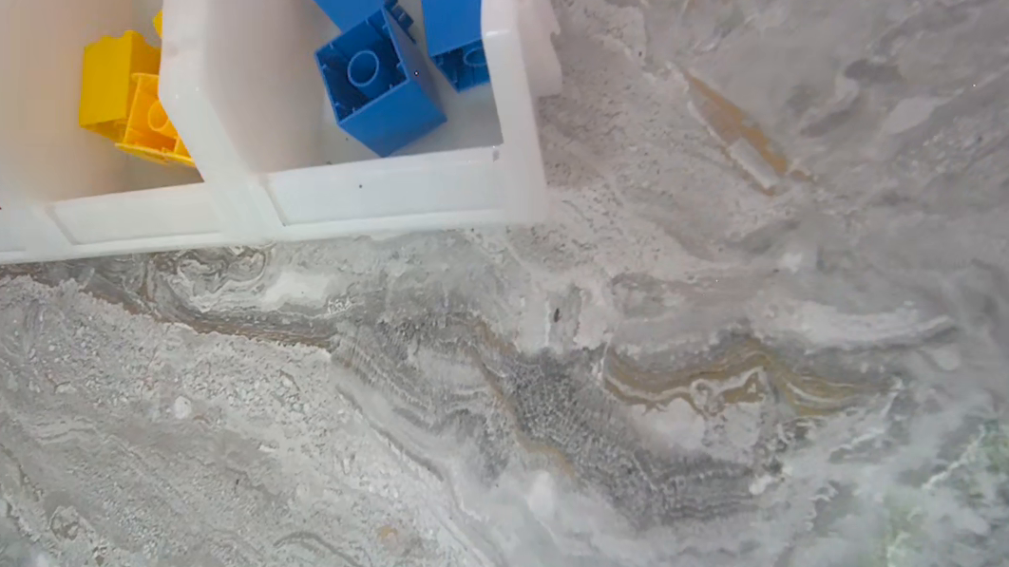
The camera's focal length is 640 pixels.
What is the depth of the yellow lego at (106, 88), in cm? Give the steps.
Actual span ≈ 4.9 cm
Edges: (86, 128), (135, 32)
Span in pixels = sqrt((135 - 86)^2 + (128 - 32)^2) = 108 px
Distance = focal length * actual span / span in pixels = 640 * 4.9 / 108 = 29.0 cm
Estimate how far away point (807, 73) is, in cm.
21.6
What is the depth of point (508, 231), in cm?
25.3
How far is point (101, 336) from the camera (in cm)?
33.5
